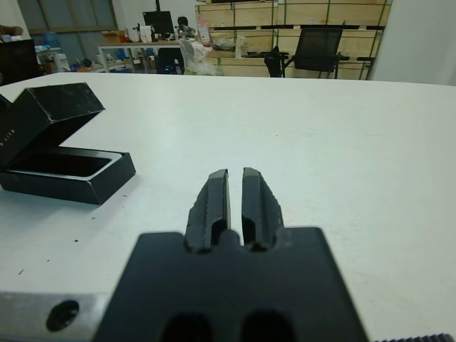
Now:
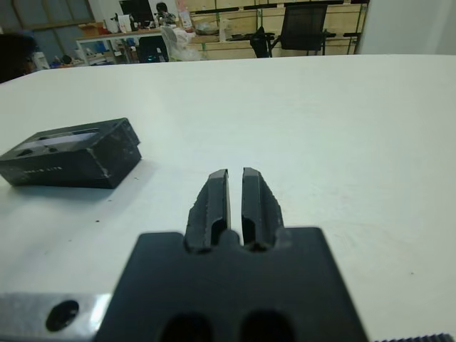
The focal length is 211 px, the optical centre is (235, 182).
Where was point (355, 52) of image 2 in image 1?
[367, 76]
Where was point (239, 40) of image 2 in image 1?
[253, 57]
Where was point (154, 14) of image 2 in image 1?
[175, 27]
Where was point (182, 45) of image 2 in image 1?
[198, 58]
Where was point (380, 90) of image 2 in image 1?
[392, 119]
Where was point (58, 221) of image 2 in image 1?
[44, 232]
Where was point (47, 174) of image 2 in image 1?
[41, 181]
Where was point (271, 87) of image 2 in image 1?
[280, 107]
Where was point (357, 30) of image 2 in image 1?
[371, 55]
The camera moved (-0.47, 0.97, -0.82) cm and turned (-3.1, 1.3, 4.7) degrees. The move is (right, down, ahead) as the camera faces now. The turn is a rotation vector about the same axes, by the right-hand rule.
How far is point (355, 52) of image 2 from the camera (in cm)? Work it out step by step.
In image 1: (367, 76)
Lens distortion: small
With the camera's turn undone = (367, 76) rotated by (3.1, -1.3, -4.7) degrees = (355, 52)
Disparity in x = 355 - 355 = 0 px, too small to triangulate
Depth: about 227.4 cm
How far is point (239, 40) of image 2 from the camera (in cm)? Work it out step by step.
In image 1: (253, 57)
Lens distortion: small
With the camera's turn undone = (253, 57) rotated by (3.1, -1.3, -4.7) degrees = (238, 40)
Disparity in x = 238 - 239 = -1 px, too small to triangulate
Depth: about 245.2 cm
